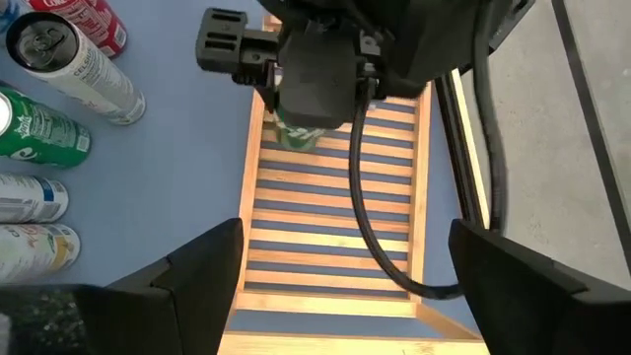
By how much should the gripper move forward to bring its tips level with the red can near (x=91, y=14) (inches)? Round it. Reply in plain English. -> Along where the gripper points, the separation between its tips and the red can near (x=91, y=14) is 12 in.
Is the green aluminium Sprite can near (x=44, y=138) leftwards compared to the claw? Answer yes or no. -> yes
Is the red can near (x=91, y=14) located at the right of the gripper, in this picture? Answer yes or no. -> no
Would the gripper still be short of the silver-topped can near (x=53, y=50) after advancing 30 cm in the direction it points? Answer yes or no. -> no
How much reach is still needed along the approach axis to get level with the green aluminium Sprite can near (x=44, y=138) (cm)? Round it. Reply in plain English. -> Moving straight along its axis, the tool tip reaches the level of the green aluminium Sprite can near (x=44, y=138) after 22 cm.
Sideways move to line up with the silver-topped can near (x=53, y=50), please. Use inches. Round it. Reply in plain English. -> The TCP must translate sideways to align with the silver-topped can near (x=53, y=50), by 9 in to the left.
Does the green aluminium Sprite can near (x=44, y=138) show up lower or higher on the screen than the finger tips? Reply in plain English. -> In the picture, the green aluminium Sprite can near (x=44, y=138) appears higher than the finger tips.
